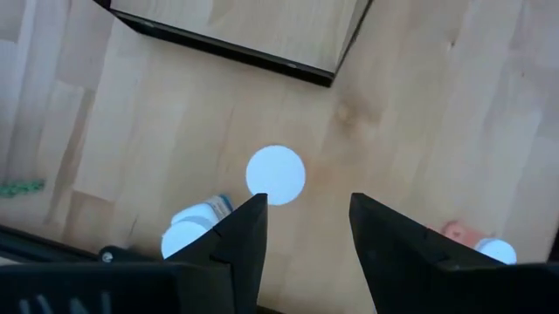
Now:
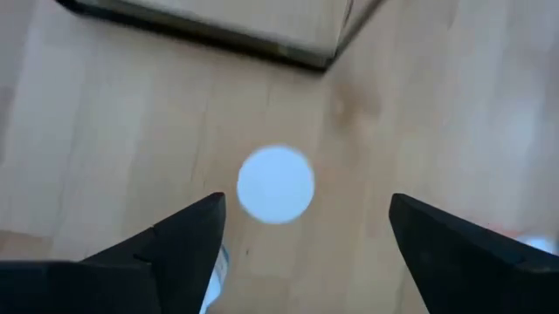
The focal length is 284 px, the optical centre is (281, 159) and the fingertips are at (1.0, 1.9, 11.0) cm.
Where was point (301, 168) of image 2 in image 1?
[296, 164]
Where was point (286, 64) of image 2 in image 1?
[297, 78]
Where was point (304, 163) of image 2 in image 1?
[299, 160]
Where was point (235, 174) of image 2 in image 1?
[249, 165]
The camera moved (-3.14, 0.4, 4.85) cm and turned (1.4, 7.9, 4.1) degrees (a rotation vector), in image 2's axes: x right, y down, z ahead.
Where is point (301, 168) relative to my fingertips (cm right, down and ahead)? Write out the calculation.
Same point in image 1: (296, 164)
Lens distortion: small
Without the rotation = (296, 164) rotated by (-1.4, -7.9, -4.1) degrees = (257, 171)
Shift in x = 257 - 301 = -44 px
Pixels from centre = 257 - 281 = -24 px
Depth = (focal length * move right - pixels from centre * move ahead) / shift = (284 * (-3.14) - (-24) * 4.85) / (-44) = (-891.76 - (-116.4)) / (-44) = -775.36 / (-44) = 17.6 cm
Right of the camera = (x - centre x) * depth / focal length = (301 - 281) * 17.6 / 284 = 1.2 cm
Down from the camera = (y - centre y) * depth / focal length = (168 - 159) * 17.6 / 284 = 0.6 cm
Offset = (right, down, depth) - fingertips = (1.2, 0.6, 17.6) - (1.0, 1.9, 11.0) = (0.2, -1.3, 6.6) cm
Would closing now pinch that exact spot? no
